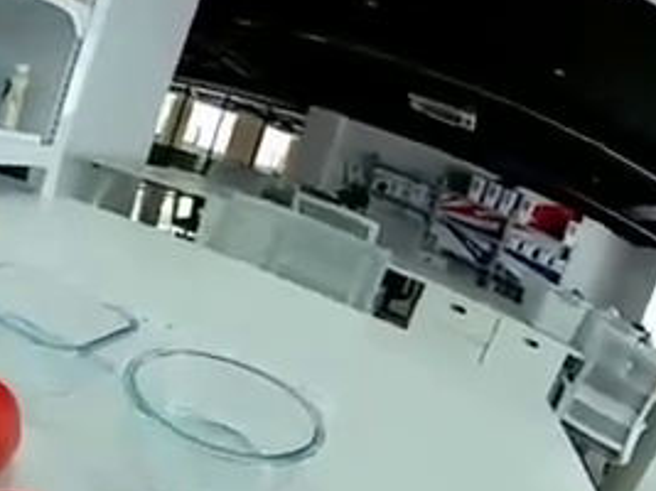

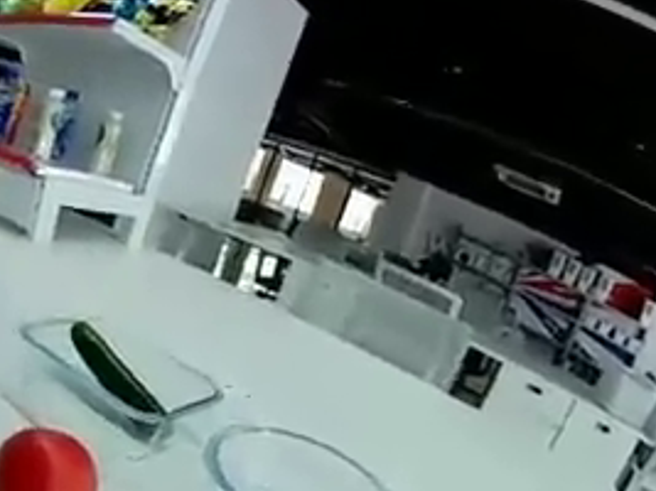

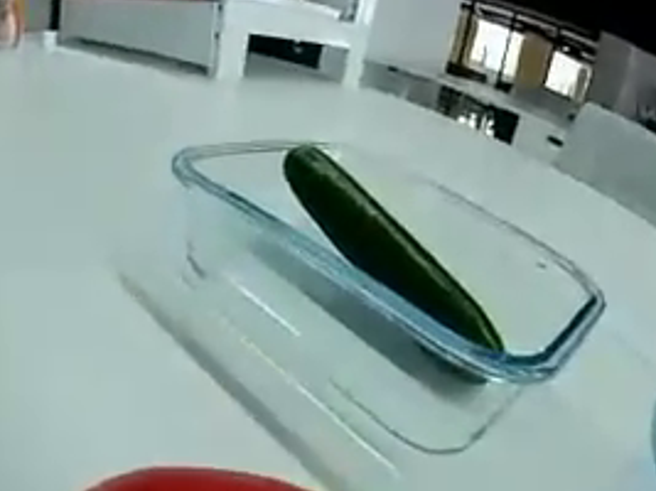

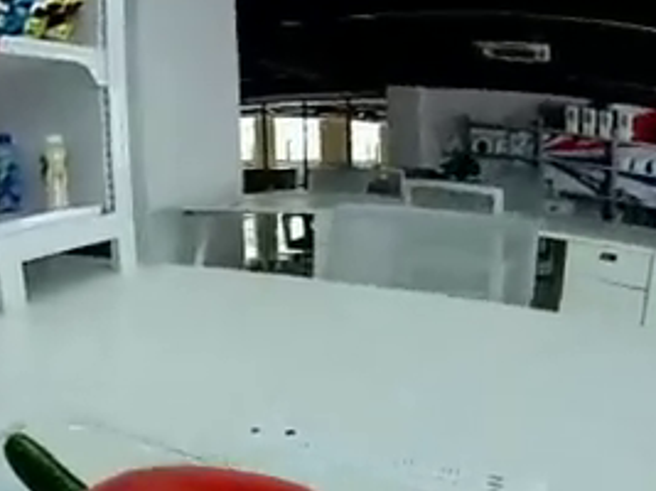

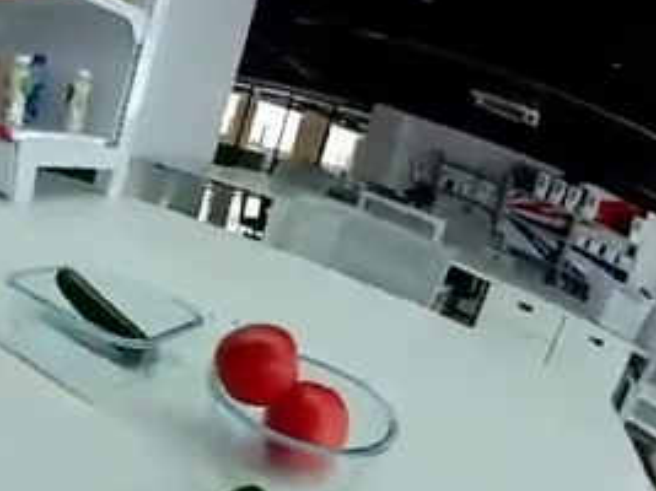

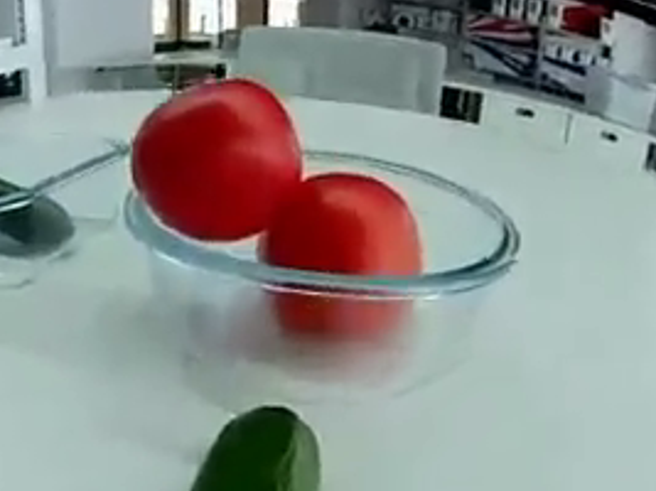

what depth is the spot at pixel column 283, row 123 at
The spot at pixel column 283, row 123 has a depth from the camera of 19 cm.
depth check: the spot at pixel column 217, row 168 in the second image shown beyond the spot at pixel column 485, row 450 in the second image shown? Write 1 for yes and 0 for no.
1
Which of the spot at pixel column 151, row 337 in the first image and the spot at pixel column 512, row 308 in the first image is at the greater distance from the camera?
Seen from the camera, of the spot at pixel column 151, row 337 in the first image and the spot at pixel column 512, row 308 in the first image the further one is the spot at pixel column 512, row 308 in the first image.
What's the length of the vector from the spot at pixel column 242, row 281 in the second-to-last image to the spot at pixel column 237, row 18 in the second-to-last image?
Taking depth into account, the spot at pixel column 242, row 281 in the second-to-last image and the spot at pixel column 237, row 18 in the second-to-last image are 317 cm apart.
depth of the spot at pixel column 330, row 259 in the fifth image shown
The distance from the camera to the spot at pixel column 330, row 259 in the fifth image shown is 133 cm.
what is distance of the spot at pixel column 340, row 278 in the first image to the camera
The estimated depth of the spot at pixel column 340, row 278 in the first image from the camera is 126 cm.
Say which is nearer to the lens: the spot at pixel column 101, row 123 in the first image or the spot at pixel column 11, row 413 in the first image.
In the depth comparison of the spot at pixel column 101, row 123 in the first image and the spot at pixel column 11, row 413 in the first image, the closer one is the spot at pixel column 11, row 413 in the first image.
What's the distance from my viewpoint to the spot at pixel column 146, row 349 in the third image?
The depth of the spot at pixel column 146, row 349 in the third image is 19 cm.
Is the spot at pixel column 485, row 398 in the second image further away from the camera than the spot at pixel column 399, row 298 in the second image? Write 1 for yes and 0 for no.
1
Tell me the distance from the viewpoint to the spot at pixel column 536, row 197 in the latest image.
Looking through the camera, the spot at pixel column 536, row 197 in the latest image is about 52 cm away.
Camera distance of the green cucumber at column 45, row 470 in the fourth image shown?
From the lens, the green cucumber at column 45, row 470 in the fourth image shown is about 29 cm away.
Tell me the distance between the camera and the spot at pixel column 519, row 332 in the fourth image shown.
Looking through the camera, the spot at pixel column 519, row 332 in the fourth image shown is about 79 cm away.
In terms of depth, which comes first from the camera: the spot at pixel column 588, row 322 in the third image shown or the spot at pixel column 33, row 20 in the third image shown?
The spot at pixel column 588, row 322 in the third image shown and the spot at pixel column 33, row 20 in the third image shown differ in depth, and the closer of them is the spot at pixel column 588, row 322 in the third image shown.
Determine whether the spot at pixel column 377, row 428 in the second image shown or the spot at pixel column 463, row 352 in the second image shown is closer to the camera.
Weighing the spot at pixel column 377, row 428 in the second image shown against the spot at pixel column 463, row 352 in the second image shown for camera distance, the nearer is the spot at pixel column 377, row 428 in the second image shown.
